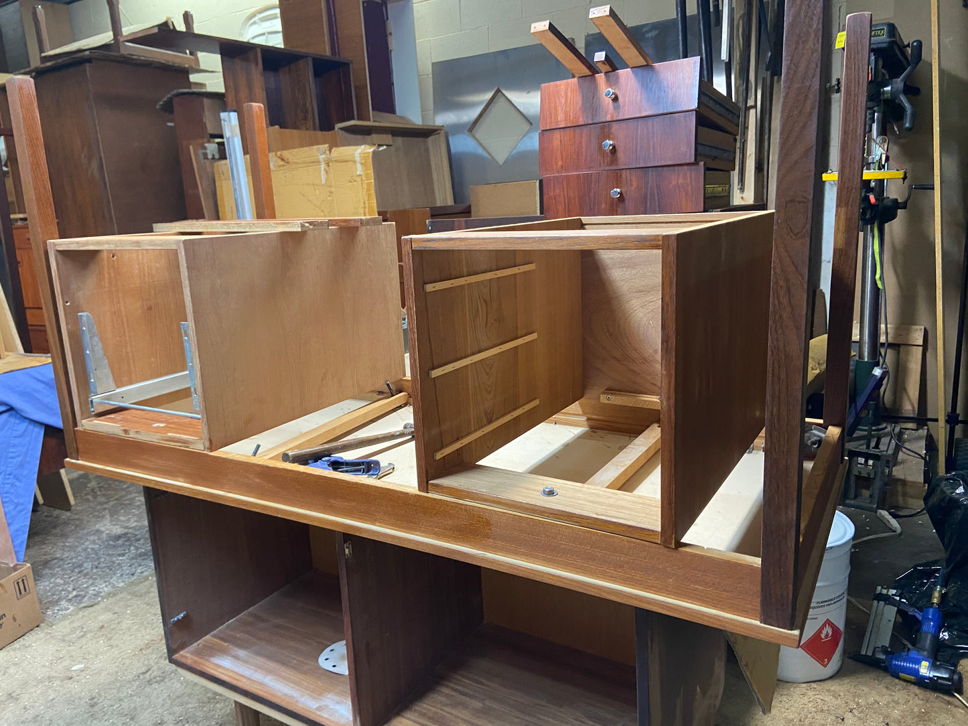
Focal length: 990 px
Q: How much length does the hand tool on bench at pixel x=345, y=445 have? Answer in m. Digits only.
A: 0.24
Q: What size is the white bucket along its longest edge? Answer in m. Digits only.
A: 0.39
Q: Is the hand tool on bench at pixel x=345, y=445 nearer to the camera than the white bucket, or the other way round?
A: hand tool on bench
